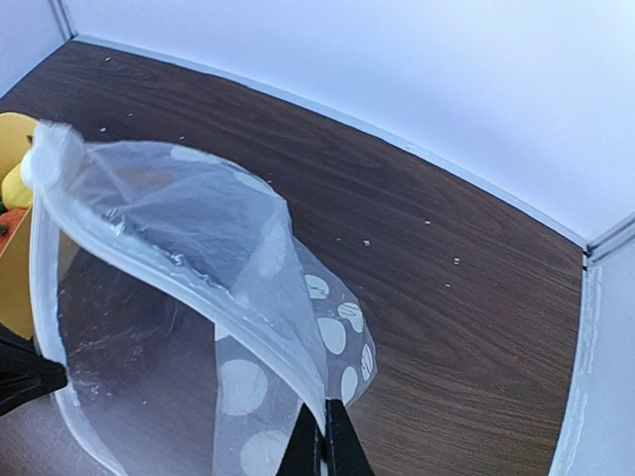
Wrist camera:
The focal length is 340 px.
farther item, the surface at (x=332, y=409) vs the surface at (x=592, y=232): The surface at (x=592, y=232).
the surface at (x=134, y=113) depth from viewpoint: 43 cm.
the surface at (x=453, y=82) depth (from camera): 36 cm.
